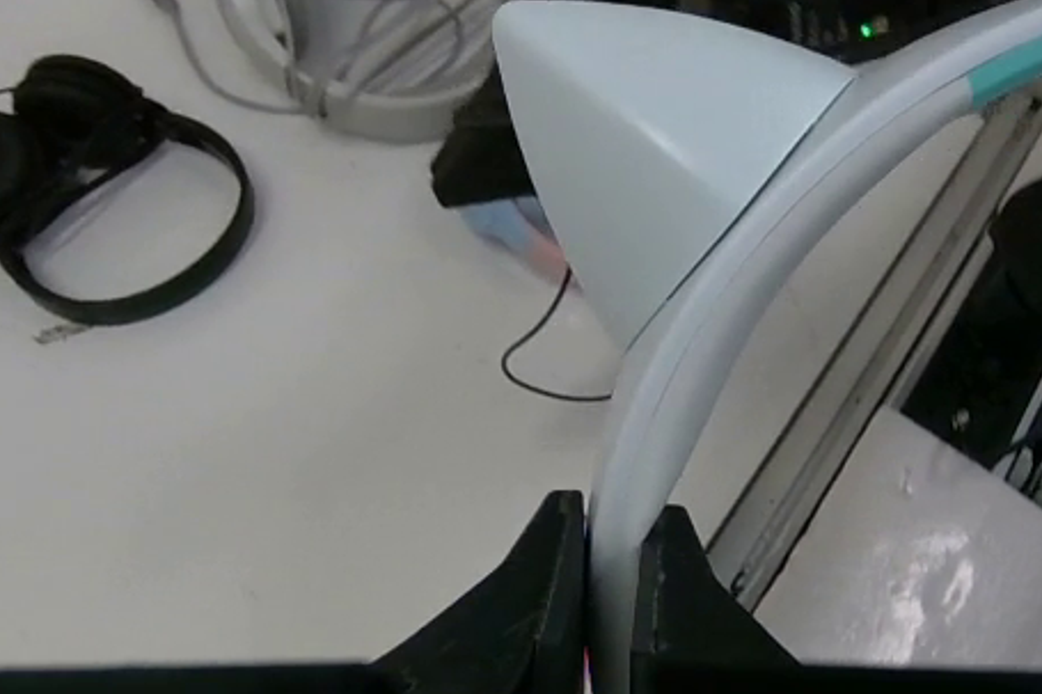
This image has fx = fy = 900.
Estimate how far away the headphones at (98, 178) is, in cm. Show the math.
Physical size ≈ 14.0 cm
Opposite edges: (7, 274), (163, 110)
Size in the image = √((163 − 7)² + (274 − 110)²) = 226 px
Distance from the camera = focal length × physical size ÷ size in the image = 900 × 14.0 ÷ 226 = 55.8 cm
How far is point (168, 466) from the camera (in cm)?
50.0
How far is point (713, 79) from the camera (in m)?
0.126
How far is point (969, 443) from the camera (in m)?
0.574
